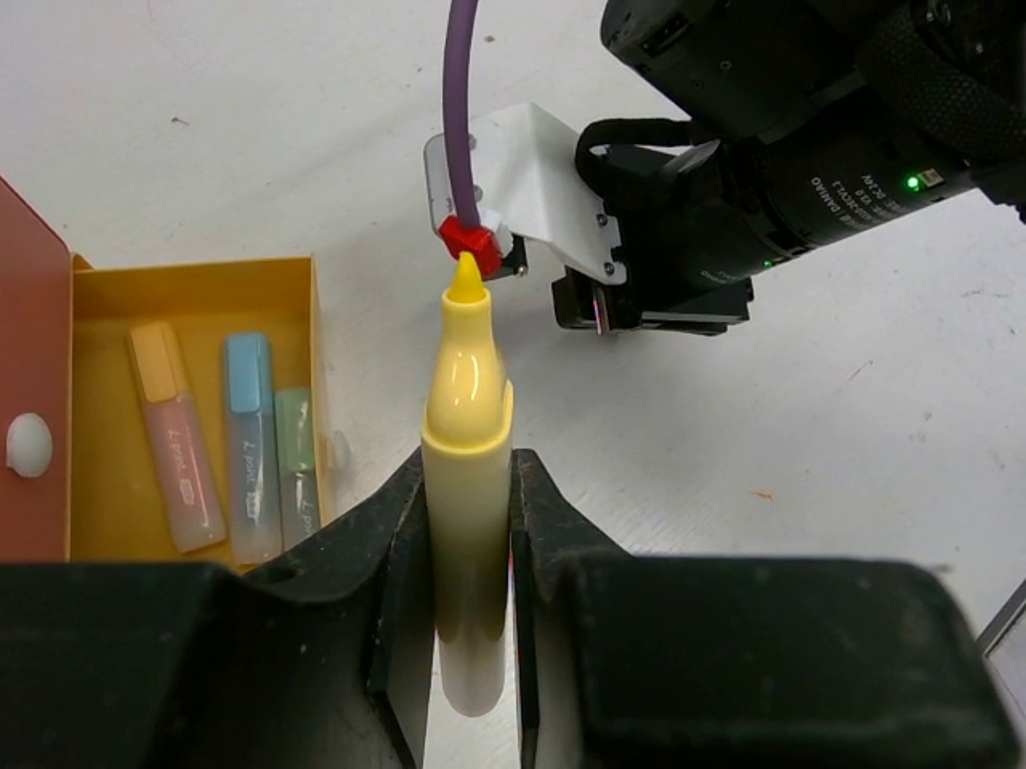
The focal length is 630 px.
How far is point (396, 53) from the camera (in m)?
0.41
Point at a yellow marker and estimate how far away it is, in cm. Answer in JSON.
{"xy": [468, 415], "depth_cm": 9.5}
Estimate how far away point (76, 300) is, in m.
0.30
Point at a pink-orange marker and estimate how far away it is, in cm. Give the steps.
Pixel: (189, 500)
Opposite edges: (149, 324), (202, 547)
Size in the image = √((202 − 149)² + (547 − 324)²) = 229 px
Physical size ≈ 11.4 cm
Distance from the camera = focal length × physical size / size in the image = 630 × 11.4 / 229 = 31.4 cm
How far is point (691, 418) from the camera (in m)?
0.37
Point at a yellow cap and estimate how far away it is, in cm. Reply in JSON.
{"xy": [154, 343], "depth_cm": 31.0}
